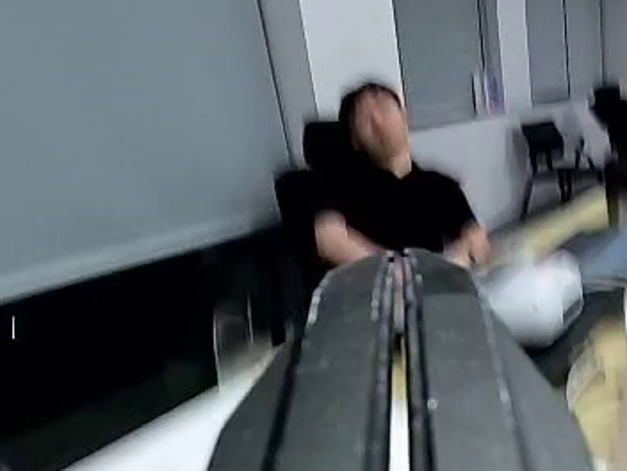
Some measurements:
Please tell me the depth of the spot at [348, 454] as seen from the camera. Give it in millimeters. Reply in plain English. The camera sees the spot at [348, 454] at a depth of 60 mm.
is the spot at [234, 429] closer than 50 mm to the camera No.
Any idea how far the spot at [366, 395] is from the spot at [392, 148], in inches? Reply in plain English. In the real scene, the spot at [366, 395] and the spot at [392, 148] are separated by 60 in, point to point.
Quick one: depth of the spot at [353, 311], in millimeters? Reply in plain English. The spot at [353, 311] appears at a camera distance of 77 mm.
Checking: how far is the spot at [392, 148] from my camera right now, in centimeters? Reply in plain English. The depth of the spot at [392, 148] is 154 cm.
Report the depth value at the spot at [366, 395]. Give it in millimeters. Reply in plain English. From the lens, the spot at [366, 395] is about 64 mm away.
